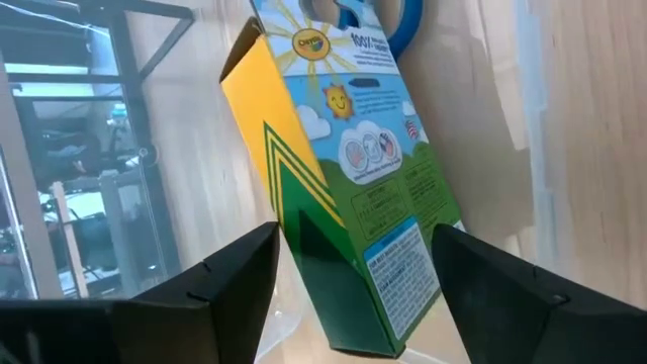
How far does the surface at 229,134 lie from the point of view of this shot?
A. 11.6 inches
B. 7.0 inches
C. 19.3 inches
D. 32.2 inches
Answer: A.
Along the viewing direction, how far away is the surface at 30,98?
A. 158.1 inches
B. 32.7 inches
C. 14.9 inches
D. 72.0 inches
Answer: C.
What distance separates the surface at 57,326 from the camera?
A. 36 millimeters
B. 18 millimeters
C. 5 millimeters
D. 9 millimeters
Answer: A.
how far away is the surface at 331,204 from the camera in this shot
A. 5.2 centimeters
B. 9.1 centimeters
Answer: B.
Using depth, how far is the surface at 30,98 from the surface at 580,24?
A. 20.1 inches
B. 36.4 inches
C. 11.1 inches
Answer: A.
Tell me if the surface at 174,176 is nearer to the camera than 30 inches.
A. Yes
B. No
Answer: A.
